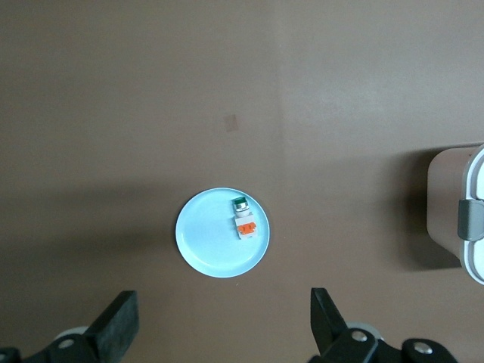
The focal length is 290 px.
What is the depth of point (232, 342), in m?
0.63
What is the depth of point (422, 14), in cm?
53.7
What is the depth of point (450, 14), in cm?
53.9
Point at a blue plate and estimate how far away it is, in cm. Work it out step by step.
Location: (209, 242)
Edges: (175, 232), (269, 232)
Apparent span = 269 − 175 = 94 px
Physical span ≈ 18.5 cm
Distance = focal length × physical span ÷ apparent span = 290 × 18.5 ÷ 94 = 57.1 cm
